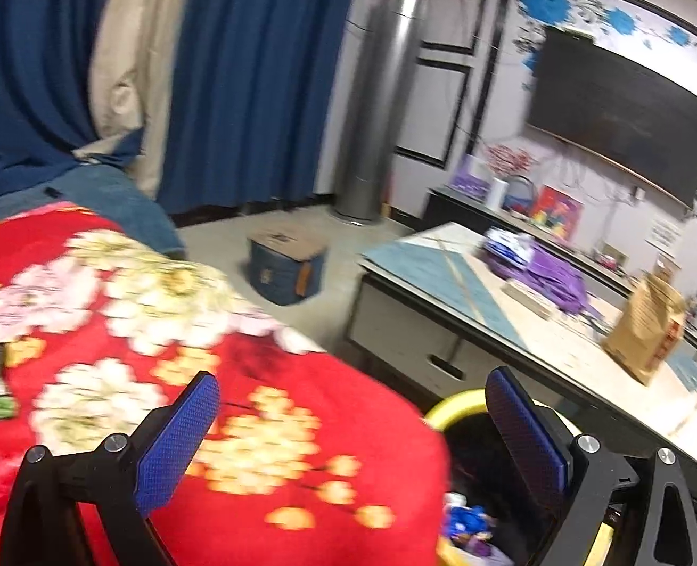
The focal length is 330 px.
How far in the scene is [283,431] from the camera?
209mm

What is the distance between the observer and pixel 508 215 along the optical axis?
5.988 feet

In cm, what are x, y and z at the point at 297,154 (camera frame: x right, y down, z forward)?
(-33.4, -84.5, 202.1)

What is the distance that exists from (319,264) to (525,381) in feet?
3.061

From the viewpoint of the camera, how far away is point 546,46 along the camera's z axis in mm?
1389

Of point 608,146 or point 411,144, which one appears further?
point 411,144

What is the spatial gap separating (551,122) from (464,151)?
26.90 inches

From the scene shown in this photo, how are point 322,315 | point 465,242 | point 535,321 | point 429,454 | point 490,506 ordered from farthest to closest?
1. point 322,315
2. point 465,242
3. point 535,321
4. point 490,506
5. point 429,454

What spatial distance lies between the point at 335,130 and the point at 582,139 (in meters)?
1.708

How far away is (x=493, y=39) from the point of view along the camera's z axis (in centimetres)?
164.8

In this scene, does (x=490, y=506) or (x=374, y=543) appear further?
(x=490, y=506)

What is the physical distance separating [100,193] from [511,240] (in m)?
1.293

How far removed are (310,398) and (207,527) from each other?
4.89 inches

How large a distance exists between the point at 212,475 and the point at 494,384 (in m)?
0.170

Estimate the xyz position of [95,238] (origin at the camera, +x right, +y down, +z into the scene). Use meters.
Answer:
(-0.351, -0.063, 0.353)

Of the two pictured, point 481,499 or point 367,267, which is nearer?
point 481,499

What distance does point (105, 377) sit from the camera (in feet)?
0.660

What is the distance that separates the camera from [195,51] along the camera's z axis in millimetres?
1211

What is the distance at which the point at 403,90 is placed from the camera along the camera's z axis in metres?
1.978

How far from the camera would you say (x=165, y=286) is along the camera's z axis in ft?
0.956

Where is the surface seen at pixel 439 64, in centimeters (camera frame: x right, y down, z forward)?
(66.2, -160.2, 195.4)

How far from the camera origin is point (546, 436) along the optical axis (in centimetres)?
6.9

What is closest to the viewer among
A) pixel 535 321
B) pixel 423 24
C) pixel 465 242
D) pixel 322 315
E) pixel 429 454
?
pixel 429 454
